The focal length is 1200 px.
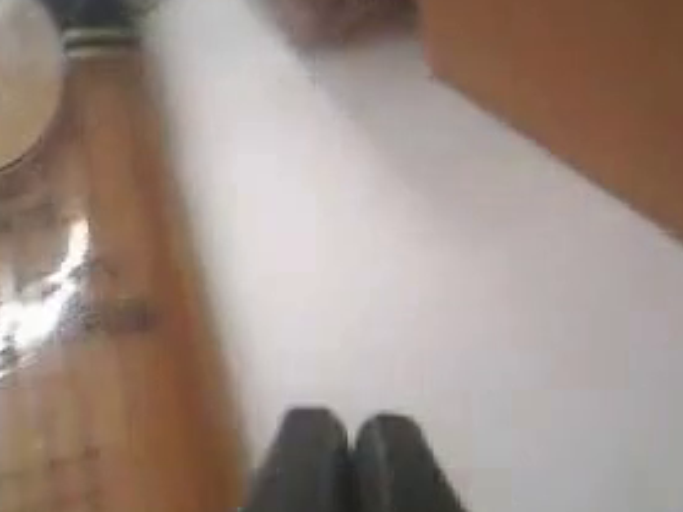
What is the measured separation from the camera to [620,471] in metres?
0.300

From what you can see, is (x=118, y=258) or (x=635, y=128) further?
(x=118, y=258)

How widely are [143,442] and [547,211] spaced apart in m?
0.126

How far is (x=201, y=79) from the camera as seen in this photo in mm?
376

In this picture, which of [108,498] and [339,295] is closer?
[108,498]

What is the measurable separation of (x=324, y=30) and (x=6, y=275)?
0.120 meters

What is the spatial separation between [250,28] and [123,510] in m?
0.163

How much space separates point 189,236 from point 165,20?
0.272 feet

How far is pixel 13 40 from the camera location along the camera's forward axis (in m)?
0.355

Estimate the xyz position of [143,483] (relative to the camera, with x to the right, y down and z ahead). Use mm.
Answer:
(-48, 55, 295)

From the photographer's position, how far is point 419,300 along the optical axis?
329 millimetres

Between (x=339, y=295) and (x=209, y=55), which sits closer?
(x=339, y=295)

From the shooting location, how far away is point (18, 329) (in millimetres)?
313

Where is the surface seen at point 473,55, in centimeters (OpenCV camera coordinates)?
(3.5, -5.4, 32.0)

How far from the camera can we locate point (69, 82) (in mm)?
349

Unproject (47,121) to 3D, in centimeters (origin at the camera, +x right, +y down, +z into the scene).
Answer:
(-8.3, -3.8, 34.1)

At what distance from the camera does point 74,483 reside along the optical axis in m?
0.295

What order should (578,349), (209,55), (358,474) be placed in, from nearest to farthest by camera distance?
(358,474) → (578,349) → (209,55)

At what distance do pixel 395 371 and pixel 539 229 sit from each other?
2.25 inches

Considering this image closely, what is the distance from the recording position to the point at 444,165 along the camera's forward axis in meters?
0.348

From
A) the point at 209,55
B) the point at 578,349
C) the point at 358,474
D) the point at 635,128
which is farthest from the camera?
the point at 209,55

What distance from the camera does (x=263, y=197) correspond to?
0.352 meters

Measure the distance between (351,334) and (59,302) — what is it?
0.254 ft
